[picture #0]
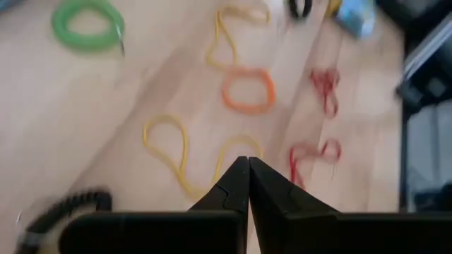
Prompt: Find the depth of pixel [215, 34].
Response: 24.3 cm

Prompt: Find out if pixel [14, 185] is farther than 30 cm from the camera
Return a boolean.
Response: False

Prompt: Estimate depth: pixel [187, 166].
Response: 18.8 cm

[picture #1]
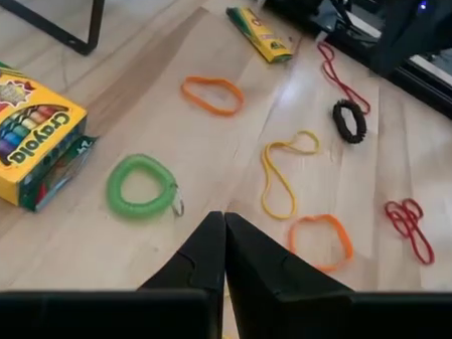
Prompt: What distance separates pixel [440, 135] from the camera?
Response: 50.0 cm

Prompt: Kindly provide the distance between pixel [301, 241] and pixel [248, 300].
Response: 20.4 cm

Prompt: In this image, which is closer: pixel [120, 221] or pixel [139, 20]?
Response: Pixel [120, 221]

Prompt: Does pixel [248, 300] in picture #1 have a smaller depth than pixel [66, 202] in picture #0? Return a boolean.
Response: True

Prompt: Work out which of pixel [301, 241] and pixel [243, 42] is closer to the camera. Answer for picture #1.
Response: Pixel [301, 241]

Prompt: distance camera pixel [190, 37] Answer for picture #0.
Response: 22.8 cm

